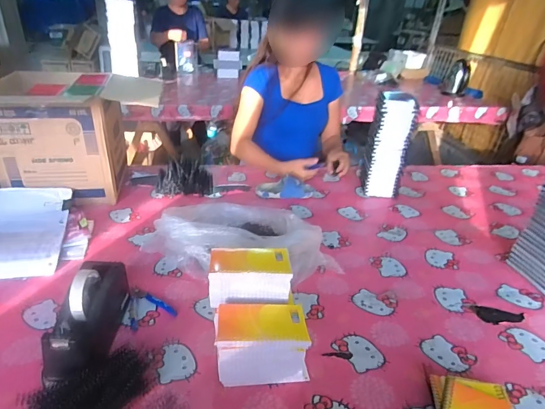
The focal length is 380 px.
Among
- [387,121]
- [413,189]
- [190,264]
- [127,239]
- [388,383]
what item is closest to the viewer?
[388,383]

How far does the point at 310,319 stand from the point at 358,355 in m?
0.110

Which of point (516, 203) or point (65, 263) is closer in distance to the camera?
point (65, 263)

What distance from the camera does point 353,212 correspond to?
1.140 m

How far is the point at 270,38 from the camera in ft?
4.904

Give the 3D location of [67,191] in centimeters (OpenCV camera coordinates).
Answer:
(-56.6, -3.5, 102.7)

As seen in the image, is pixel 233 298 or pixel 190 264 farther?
pixel 190 264

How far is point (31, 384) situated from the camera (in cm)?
54.6

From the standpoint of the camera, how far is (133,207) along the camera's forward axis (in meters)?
1.081

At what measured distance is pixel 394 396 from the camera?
58.3 cm

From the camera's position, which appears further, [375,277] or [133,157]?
[133,157]

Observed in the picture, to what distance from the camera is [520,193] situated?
4.379 ft

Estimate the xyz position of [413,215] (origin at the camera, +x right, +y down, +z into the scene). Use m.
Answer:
(0.407, 0.036, 1.156)

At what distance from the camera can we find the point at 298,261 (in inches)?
31.55

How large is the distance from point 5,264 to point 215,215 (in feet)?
1.562

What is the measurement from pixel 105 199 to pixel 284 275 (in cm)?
68.2

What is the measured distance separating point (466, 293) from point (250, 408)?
21.54 inches

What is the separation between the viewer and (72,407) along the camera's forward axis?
0.484 m

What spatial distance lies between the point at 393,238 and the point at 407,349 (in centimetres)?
40.1

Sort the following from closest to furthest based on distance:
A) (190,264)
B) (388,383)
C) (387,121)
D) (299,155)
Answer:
(388,383), (190,264), (387,121), (299,155)

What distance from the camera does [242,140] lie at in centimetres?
144.0

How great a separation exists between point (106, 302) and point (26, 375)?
0.163 m

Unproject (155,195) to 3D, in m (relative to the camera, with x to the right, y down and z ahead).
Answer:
(-0.359, -0.026, 1.152)
